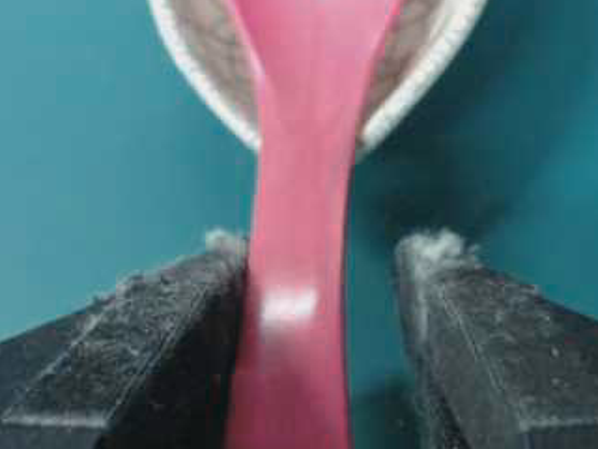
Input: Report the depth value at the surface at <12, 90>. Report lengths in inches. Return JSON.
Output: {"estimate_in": 9.0}
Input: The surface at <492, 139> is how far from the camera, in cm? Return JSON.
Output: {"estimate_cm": 20.3}
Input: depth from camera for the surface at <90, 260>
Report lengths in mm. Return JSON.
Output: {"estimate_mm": 206}
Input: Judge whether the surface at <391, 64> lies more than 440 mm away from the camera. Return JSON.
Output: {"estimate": false}
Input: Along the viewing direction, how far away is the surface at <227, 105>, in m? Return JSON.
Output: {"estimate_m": 0.188}
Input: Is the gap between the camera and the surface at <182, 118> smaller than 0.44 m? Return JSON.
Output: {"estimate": true}
